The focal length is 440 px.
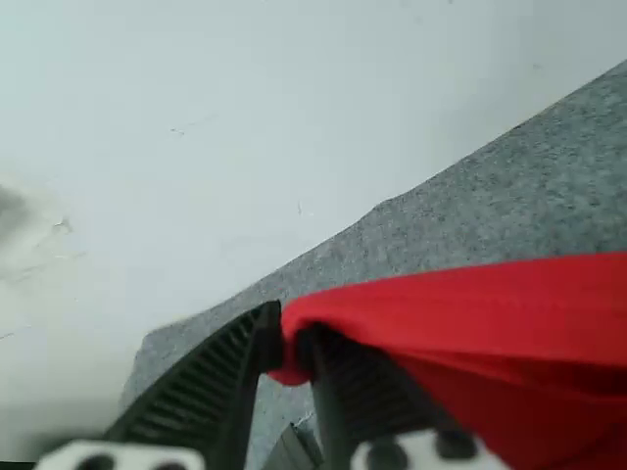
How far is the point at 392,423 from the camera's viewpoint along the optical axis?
0.274 ft

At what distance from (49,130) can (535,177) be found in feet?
1.24

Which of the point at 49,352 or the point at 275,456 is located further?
the point at 49,352

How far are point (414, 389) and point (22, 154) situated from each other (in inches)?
14.79

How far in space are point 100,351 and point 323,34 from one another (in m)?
0.47

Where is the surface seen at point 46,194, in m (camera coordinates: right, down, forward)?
(-0.229, -0.036, 0.383)

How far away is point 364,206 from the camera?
42.3 cm

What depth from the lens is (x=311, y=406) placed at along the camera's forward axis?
358 millimetres

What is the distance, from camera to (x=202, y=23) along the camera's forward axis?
295mm

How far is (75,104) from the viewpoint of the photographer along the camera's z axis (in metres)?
0.33

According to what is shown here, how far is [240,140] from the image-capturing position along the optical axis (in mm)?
359

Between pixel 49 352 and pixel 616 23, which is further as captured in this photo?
pixel 49 352

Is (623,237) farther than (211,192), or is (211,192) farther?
(211,192)

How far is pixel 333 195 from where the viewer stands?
1.339 ft

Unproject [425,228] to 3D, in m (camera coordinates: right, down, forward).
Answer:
(0.100, -0.007, 0.388)

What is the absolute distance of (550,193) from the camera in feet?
1.08

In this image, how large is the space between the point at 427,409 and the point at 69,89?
335 mm

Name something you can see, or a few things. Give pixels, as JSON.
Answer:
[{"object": "red shirt", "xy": [471, 322]}]
